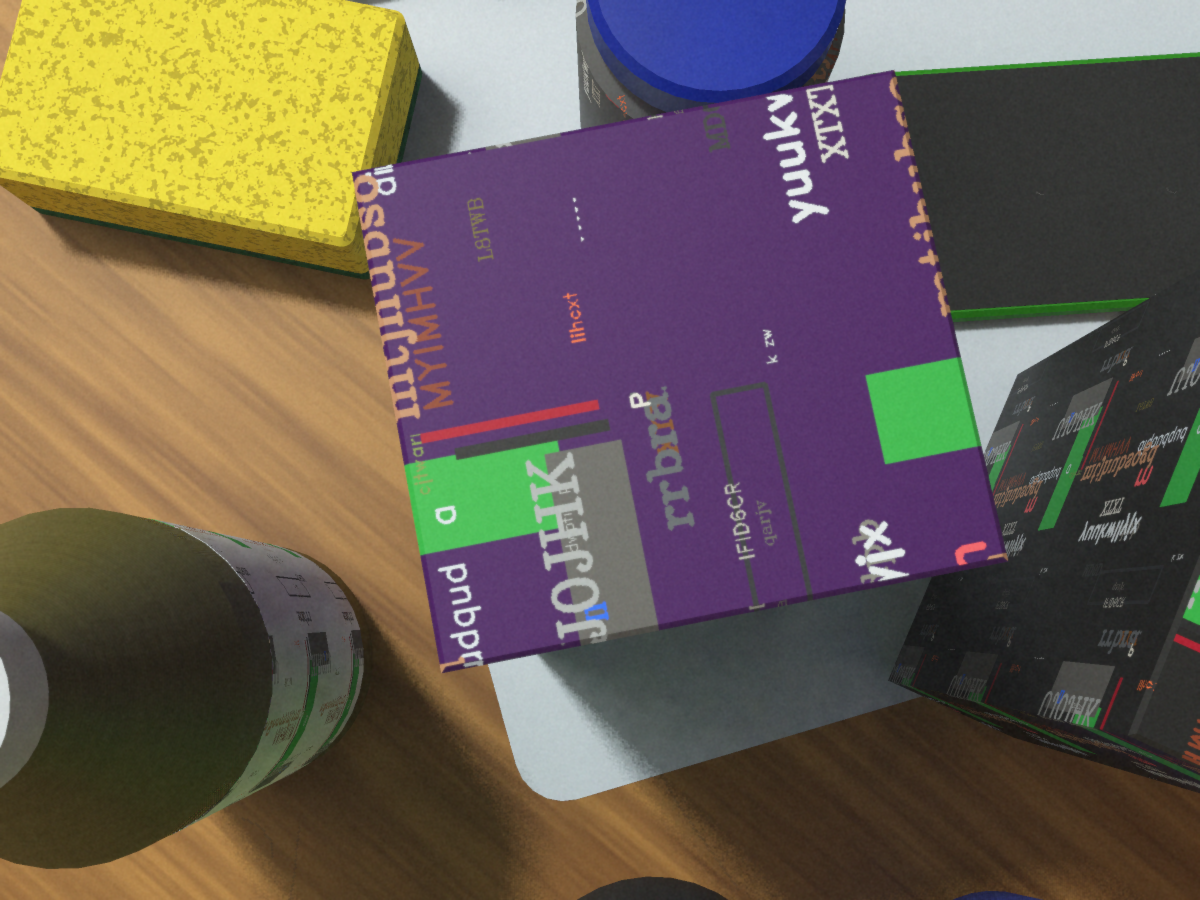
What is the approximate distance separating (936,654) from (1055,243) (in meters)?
0.13

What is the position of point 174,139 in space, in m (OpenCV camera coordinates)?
(-0.112, -0.081, 0.353)

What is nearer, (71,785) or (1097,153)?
(71,785)

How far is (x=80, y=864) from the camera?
0.24 m

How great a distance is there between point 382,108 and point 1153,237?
21.7 cm

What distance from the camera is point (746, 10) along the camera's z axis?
0.30 m

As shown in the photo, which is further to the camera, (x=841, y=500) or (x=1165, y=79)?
(x=1165, y=79)

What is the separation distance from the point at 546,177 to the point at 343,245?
0.18m

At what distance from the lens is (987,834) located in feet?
1.21

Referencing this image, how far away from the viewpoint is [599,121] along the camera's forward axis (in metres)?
0.34

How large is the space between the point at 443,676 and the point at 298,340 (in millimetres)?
104

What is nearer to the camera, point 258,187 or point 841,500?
point 841,500

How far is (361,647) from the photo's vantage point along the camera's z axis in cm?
35.7

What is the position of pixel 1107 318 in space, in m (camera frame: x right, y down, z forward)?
(0.145, -0.038, 0.386)

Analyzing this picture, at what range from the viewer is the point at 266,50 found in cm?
35.6

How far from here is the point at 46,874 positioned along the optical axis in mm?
367

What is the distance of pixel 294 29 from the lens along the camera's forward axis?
1.171ft

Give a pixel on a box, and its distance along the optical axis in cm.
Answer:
[673,371], 18.0 cm
